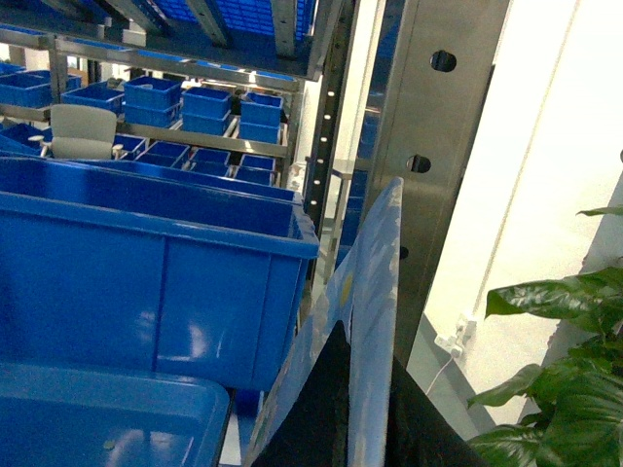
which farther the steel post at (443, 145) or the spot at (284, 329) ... The spot at (284, 329).
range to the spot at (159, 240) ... 14.4 inches.
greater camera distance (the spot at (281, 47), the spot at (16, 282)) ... The spot at (281, 47).
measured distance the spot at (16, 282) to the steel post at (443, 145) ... 15.5 inches.
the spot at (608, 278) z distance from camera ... 34.1 inches.
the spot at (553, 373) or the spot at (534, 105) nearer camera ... The spot at (553, 373).
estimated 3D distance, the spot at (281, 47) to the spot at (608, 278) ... 34.8 inches.
